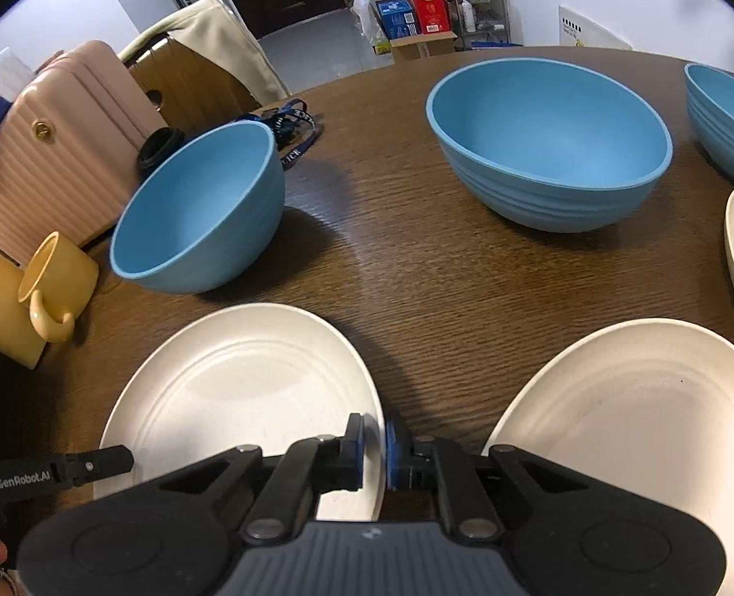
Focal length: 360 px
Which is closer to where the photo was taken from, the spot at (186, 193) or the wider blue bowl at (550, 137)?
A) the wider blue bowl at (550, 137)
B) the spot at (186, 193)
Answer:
A
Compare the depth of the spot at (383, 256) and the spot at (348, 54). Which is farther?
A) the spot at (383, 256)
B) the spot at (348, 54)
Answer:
B
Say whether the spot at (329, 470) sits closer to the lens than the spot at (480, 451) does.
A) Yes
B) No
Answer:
A
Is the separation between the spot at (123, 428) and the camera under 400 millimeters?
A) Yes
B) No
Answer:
A
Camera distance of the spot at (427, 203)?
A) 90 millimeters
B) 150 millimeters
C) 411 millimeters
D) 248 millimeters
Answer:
D
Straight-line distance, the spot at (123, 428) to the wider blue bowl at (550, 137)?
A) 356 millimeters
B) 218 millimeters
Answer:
A
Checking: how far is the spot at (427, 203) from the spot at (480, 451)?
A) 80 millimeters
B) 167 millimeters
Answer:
B
